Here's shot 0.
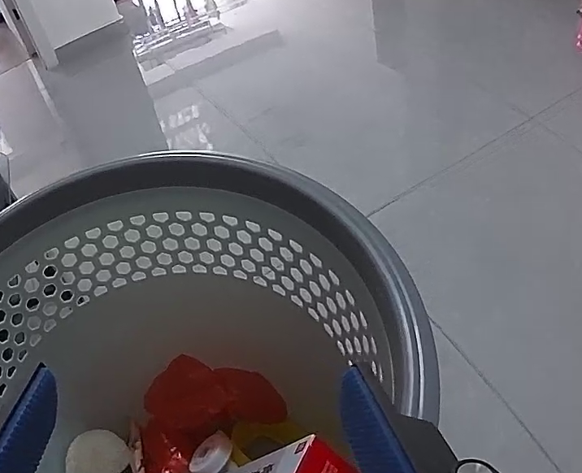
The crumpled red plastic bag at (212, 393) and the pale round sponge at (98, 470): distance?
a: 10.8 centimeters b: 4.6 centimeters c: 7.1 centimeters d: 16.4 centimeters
a
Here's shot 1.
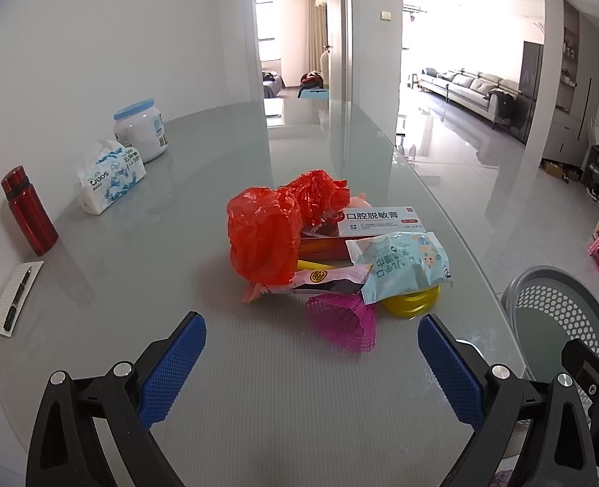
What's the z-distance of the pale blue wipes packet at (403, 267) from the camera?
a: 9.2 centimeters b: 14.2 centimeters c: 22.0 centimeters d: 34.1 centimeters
c
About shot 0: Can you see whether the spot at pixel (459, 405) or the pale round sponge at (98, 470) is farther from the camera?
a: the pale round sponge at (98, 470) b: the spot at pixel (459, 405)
b
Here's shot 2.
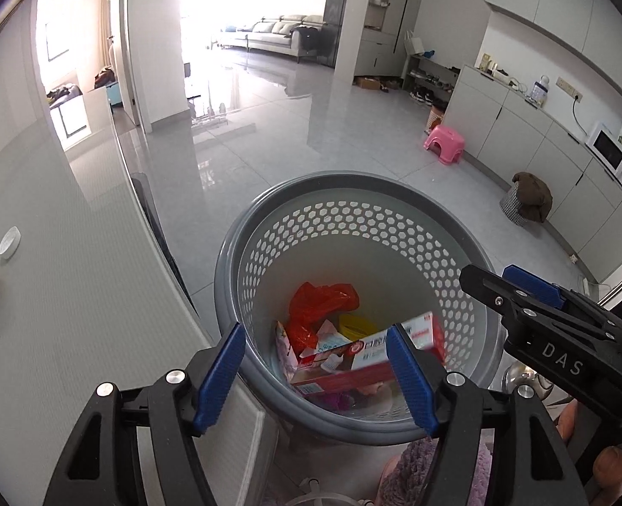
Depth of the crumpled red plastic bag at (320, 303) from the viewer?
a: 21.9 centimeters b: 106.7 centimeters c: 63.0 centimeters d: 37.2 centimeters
d
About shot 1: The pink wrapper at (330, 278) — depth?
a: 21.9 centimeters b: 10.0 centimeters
a
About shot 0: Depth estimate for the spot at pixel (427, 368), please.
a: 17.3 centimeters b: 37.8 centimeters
a
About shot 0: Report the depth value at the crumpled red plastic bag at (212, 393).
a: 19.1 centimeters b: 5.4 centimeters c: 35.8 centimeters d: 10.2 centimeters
c
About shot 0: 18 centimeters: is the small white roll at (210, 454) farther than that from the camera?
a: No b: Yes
b
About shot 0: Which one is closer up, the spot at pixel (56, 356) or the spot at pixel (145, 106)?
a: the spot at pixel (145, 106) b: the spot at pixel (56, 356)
b
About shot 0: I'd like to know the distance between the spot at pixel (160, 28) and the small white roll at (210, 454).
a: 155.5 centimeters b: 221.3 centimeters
b
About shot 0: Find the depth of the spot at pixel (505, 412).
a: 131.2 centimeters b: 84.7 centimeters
b
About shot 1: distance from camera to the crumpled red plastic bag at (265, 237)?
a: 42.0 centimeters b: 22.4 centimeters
b
